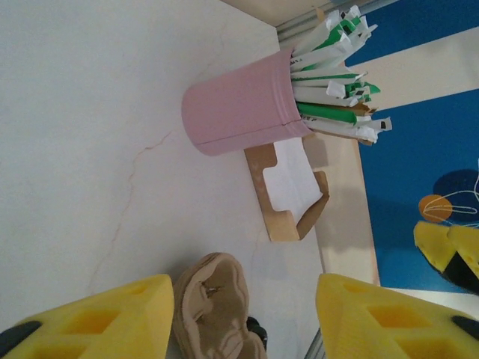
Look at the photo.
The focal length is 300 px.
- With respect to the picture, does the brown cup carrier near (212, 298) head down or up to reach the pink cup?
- Up.
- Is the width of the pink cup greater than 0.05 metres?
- Yes.
